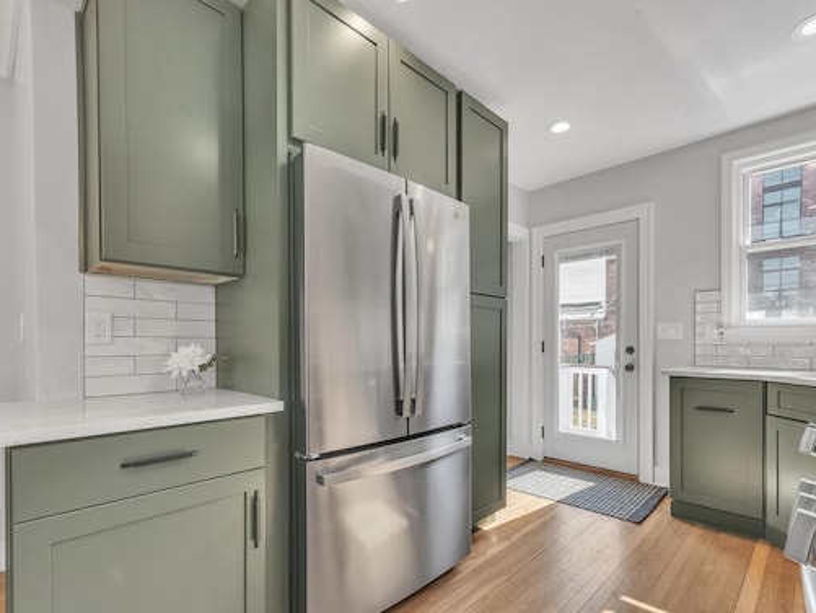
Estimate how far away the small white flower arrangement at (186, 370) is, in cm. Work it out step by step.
Opposite edges: (164, 366), (214, 365)
Physical size ≈ 19.6 cm
Size in pixels = sqrt((214 - 164)^2 + (366 - 365)^2) = 50 px
Focal length ≈ 440 px
Distance from the camera = focal length * physical size / size in pixels = 440 * 19.6 / 50 = 172.5 cm
